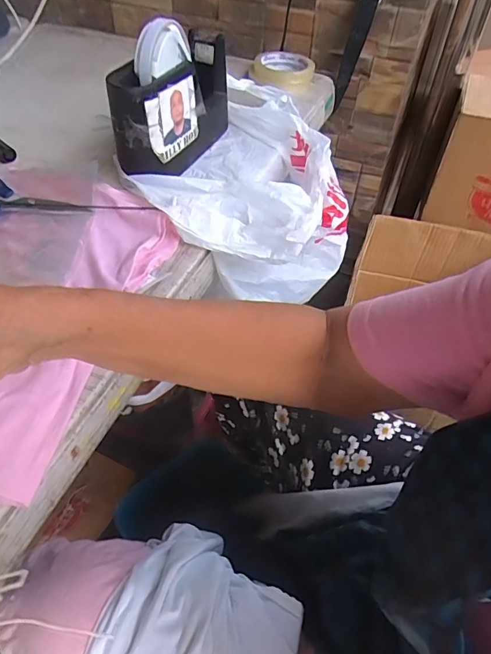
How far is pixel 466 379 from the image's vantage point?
0.769ft

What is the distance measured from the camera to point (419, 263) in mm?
809

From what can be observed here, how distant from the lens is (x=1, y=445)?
27.7 centimetres

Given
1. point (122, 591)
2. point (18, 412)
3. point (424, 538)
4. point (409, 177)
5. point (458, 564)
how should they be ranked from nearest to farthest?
1. point (458, 564)
2. point (424, 538)
3. point (18, 412)
4. point (122, 591)
5. point (409, 177)

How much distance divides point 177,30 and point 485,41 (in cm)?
118.4

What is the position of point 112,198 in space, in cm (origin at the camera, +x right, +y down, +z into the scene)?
(-13.3, -12.8, 43.5)

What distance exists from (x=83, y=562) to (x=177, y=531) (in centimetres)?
11.5

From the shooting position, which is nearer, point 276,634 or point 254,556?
point 276,634

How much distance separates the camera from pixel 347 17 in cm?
72.8

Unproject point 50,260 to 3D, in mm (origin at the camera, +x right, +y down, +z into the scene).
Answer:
(-174, -59, 386)

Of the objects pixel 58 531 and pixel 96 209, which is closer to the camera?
pixel 96 209

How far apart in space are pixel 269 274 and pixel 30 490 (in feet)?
0.965

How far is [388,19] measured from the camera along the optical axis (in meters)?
0.705

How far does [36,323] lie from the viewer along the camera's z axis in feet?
0.626

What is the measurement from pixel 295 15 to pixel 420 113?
0.609 metres

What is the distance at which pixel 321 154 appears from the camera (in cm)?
46.4

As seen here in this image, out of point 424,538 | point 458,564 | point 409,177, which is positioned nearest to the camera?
point 458,564

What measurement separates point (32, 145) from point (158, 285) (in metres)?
0.314

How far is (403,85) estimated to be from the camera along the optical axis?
2.458ft

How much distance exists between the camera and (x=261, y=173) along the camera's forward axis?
19.93 inches

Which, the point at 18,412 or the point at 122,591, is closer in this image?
the point at 18,412

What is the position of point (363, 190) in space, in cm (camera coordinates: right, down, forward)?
(24.4, -28.3, 90.6)

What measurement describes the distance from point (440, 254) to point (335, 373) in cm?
58.7
